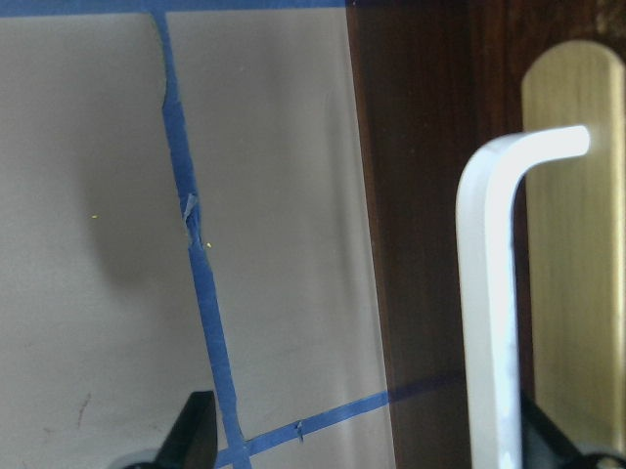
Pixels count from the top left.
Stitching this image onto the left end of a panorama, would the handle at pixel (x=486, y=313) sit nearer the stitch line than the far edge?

yes

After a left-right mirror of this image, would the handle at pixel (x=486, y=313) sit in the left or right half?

left

